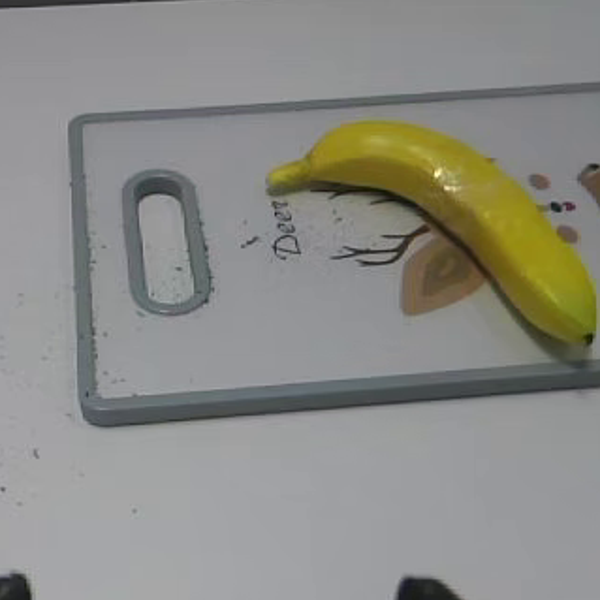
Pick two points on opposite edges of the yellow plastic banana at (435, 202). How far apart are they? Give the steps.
True size ≈ 16.3 cm
Edges: (317, 142), (593, 284)
Size in pixels = √((593 − 317)² + (284 − 142)²) = 310 px
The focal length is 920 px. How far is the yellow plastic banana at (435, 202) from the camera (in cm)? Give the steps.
Depth = focal length × true size / size in pixels = 920 × 16.3 / 310 = 48.4 cm
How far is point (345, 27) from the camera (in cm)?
62.1
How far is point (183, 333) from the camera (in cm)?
45.3
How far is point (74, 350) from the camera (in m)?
0.452
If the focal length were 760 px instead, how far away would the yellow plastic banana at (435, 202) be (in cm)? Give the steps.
Depth = focal length × true size / size in pixels = 760 × 16.3 / 310 = 40.0 cm
